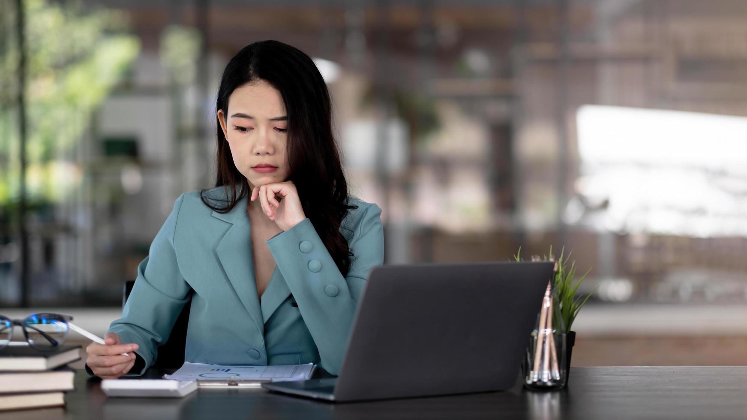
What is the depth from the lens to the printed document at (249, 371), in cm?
390.2
